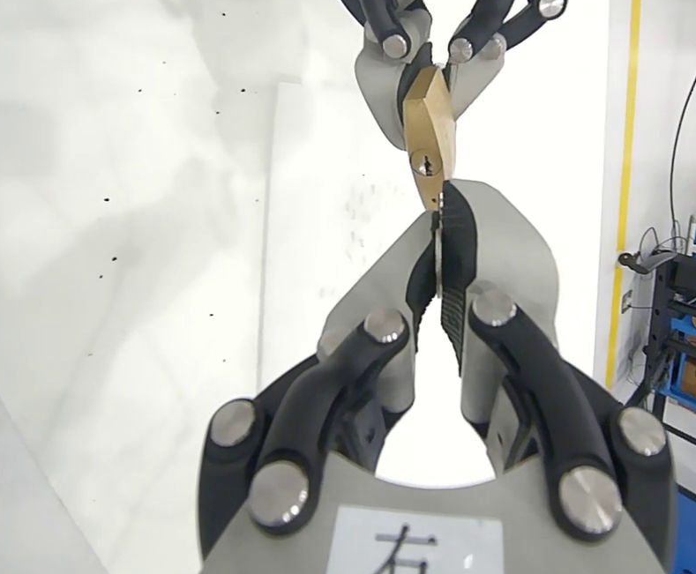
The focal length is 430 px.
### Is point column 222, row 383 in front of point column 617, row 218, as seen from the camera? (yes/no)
Yes

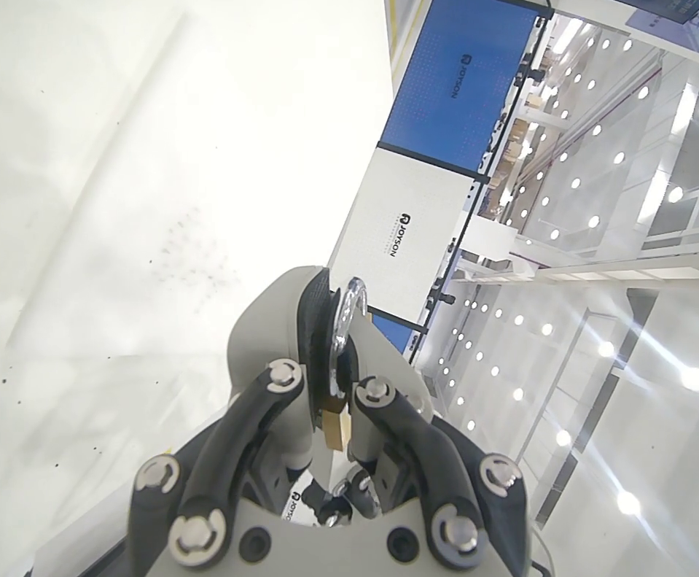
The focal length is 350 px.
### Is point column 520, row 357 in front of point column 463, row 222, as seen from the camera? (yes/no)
No

